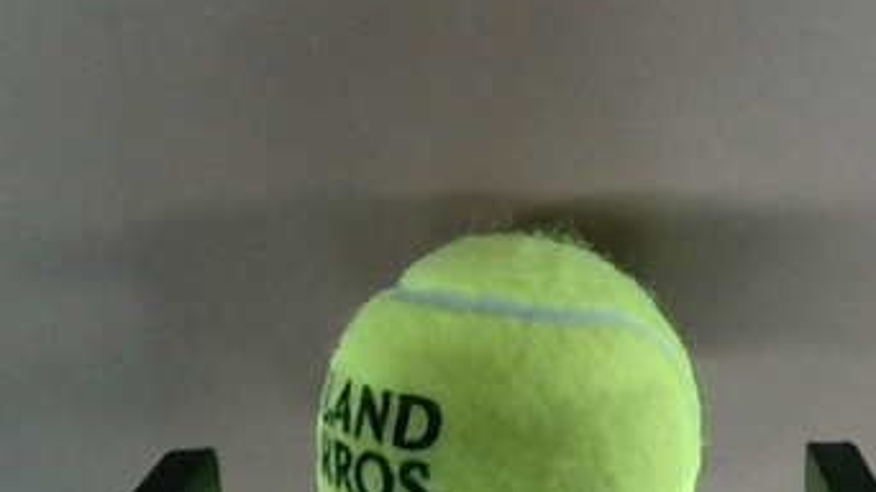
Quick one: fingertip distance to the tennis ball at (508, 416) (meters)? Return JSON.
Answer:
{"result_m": 0.017}
